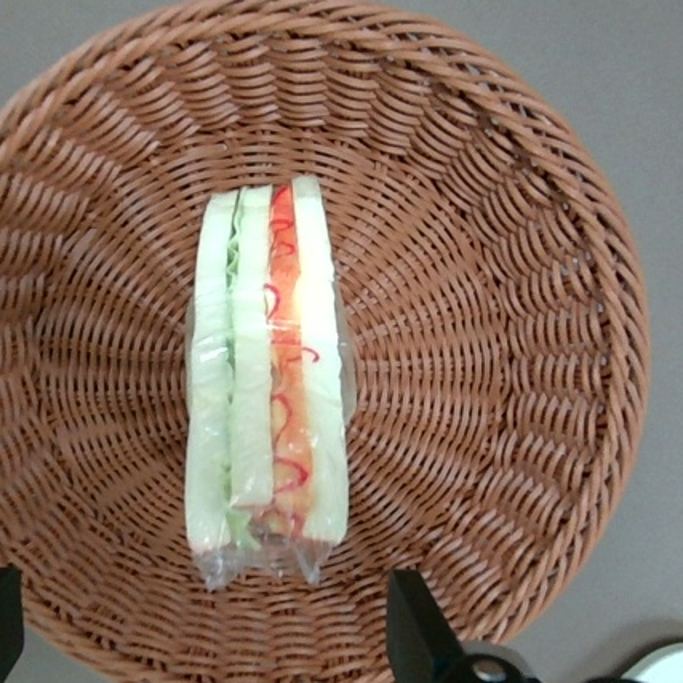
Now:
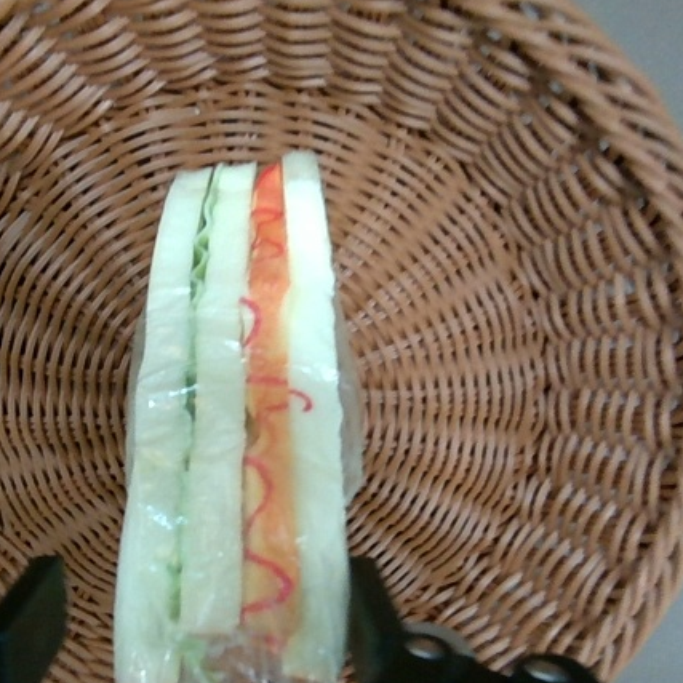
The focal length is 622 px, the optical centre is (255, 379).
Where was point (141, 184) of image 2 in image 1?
[182, 204]
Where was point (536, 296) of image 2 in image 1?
[498, 283]
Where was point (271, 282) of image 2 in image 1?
[286, 272]
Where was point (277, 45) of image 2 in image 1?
[286, 96]
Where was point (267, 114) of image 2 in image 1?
[279, 147]
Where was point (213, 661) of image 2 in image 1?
[255, 521]
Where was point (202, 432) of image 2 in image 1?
[241, 375]
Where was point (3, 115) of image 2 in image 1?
[80, 156]
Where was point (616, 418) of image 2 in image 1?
[562, 376]
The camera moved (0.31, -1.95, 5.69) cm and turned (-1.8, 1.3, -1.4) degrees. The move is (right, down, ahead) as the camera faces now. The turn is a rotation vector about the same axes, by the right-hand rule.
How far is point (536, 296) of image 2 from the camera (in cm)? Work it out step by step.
In image 1: (498, 283)
Lens distortion: small
With the camera's turn undone = (498, 283) rotated by (1.8, -1.3, 1.4) degrees = (486, 270)
Parallax in x = 486 − 536 = -50 px
Pixels from centre = 486 − 255 = 231 px
Depth = (focal length × move right − pixels from centre × move ahead) ÷ parallax = (622 × 0.31 − 231 × 5.69) ÷ (-50) = (192.82 − 1314.39) ÷ (-50) = -1121.57 ÷ (-50) = 22.4 cm
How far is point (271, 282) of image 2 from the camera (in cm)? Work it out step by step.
In image 1: (286, 272)
Lens distortion: small
With the camera's turn undone = (286, 272) rotated by (1.8, -1.3, 1.4) degrees = (275, 252)
Parallax in y = 252 − 282 = -30 px
Pixels from centre = 252 − 379 = -127 px
Depth = (focal length × move down − pixels from centre × move ahead) ÷ parallax = (622 × (-1.95) − (-127) × 5.69) ÷ (-30) = (-1212.9 − (-722.63)) ÷ (-30) = -490.27 ÷ (-30) = 16.3 cm
